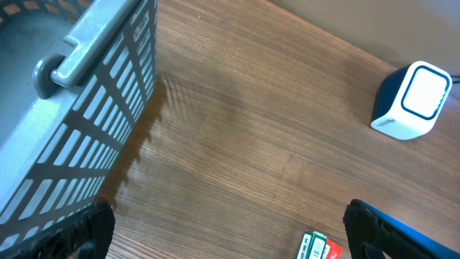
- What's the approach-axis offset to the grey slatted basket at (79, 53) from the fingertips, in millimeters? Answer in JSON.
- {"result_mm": 41}
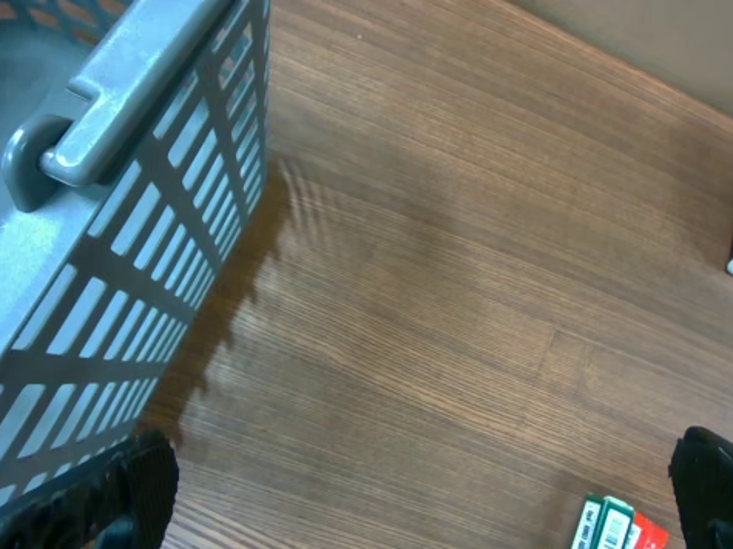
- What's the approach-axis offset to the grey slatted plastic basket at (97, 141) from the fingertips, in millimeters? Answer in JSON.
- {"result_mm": 48}
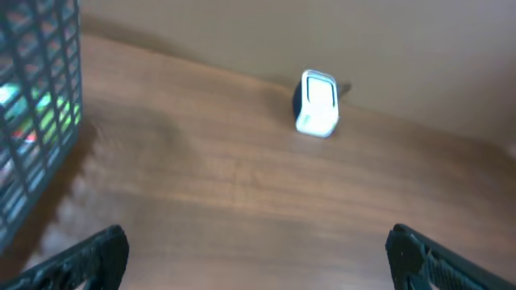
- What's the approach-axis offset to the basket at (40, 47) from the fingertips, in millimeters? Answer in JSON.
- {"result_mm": 176}
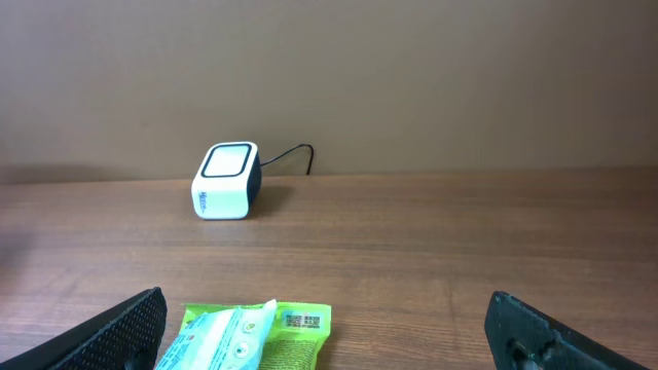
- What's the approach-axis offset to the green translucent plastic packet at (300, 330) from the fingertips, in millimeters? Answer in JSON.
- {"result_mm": 143}
